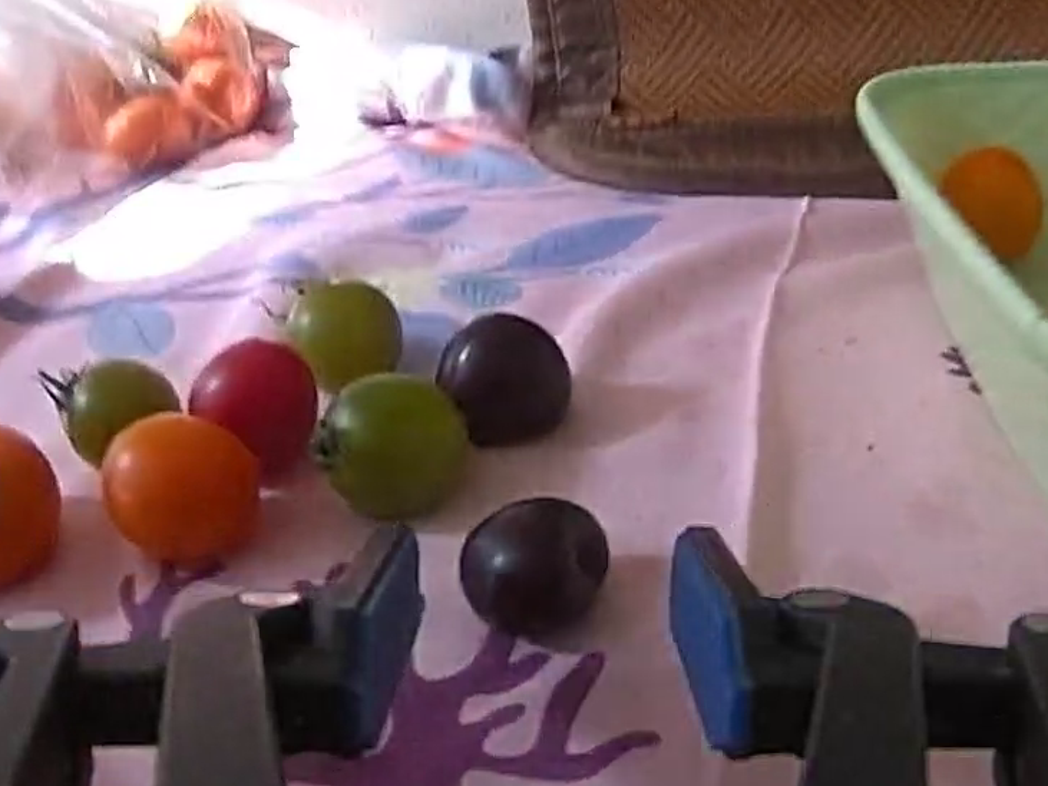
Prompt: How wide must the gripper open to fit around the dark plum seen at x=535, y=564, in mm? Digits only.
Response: 23

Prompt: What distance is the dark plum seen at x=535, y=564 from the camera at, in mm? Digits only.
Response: 161

